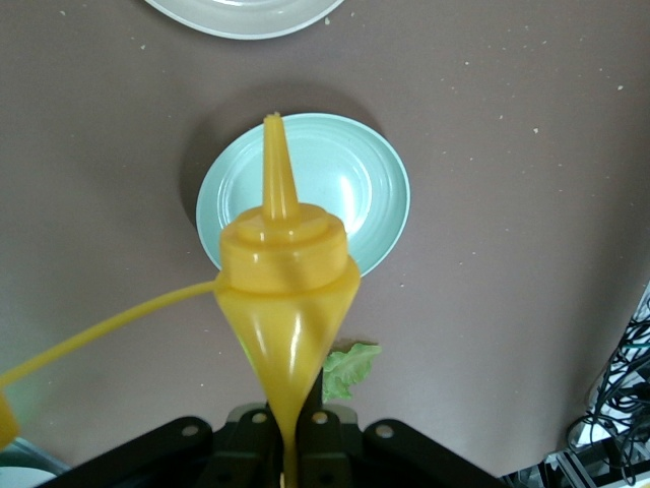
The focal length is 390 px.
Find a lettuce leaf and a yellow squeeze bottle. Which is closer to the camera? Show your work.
Lettuce leaf: pixel (346, 370), depth ~ 55.1 cm
Yellow squeeze bottle: pixel (289, 279), depth ~ 10.1 cm
Compare the depths: 10.1 < 55.1
Closer: yellow squeeze bottle
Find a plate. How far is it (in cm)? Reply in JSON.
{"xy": [348, 172], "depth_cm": 36.8}
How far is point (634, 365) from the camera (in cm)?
73.6
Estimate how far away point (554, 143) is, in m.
0.41
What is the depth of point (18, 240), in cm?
34.4
